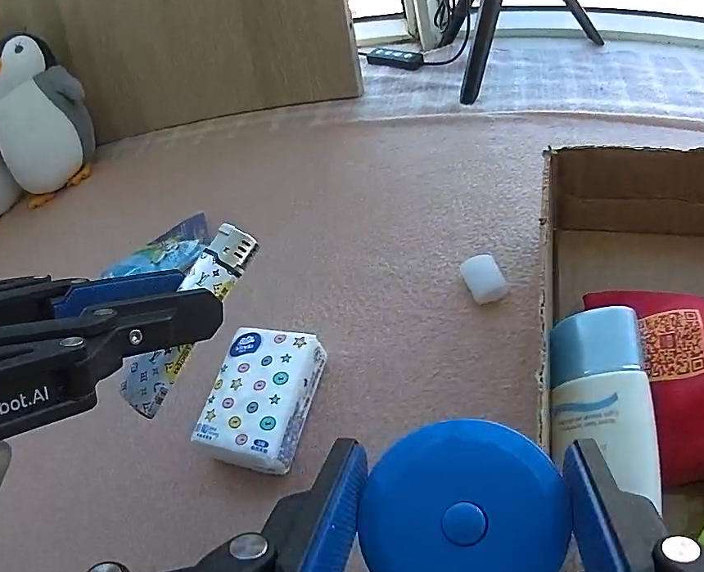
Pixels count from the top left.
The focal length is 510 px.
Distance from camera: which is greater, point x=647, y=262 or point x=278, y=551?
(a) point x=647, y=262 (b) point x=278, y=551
(a)
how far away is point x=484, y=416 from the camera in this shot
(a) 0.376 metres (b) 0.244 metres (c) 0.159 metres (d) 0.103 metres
(b)
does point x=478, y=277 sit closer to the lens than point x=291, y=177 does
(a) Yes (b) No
(a)
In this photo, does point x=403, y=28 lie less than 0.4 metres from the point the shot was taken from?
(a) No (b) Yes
(a)
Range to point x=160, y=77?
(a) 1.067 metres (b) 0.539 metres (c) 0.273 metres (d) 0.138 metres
(b)
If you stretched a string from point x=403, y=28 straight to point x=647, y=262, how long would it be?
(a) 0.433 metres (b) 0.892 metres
(a)
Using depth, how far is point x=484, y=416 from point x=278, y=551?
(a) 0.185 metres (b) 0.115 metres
(a)
